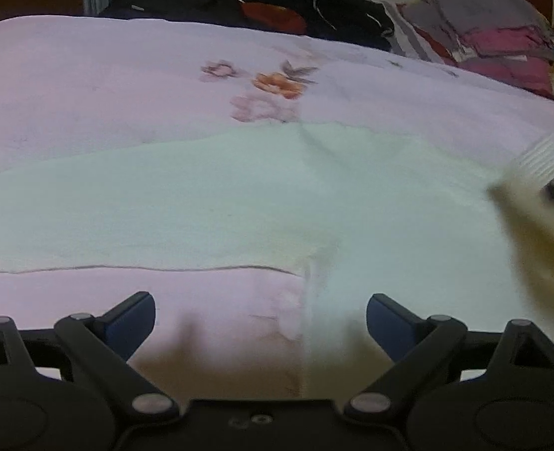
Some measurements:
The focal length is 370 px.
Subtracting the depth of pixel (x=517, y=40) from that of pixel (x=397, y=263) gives -81.8 cm.
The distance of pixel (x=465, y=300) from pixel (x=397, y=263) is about 5.9 cm.
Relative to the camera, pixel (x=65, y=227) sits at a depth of 23.3 cm.
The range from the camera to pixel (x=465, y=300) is 23.9 cm.
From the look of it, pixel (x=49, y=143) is 28.0 cm from the camera.
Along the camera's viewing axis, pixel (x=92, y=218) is 24.3 cm out.
